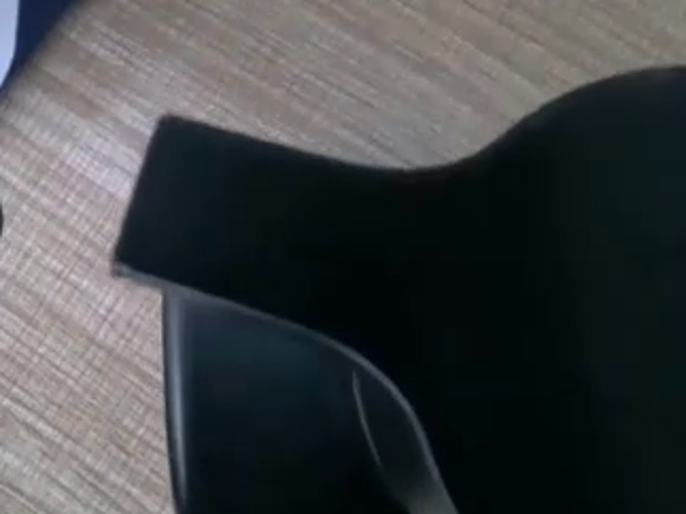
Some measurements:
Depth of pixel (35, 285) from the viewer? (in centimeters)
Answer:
~15.6 centimeters.
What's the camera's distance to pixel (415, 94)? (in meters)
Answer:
~0.174 meters.
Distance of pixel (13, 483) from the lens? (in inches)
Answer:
~6.0 inches.
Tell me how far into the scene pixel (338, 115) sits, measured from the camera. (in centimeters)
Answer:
~17.1 centimeters.
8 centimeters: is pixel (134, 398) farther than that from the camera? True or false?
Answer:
True.
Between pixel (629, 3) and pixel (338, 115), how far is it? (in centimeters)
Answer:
~7.8 centimeters.
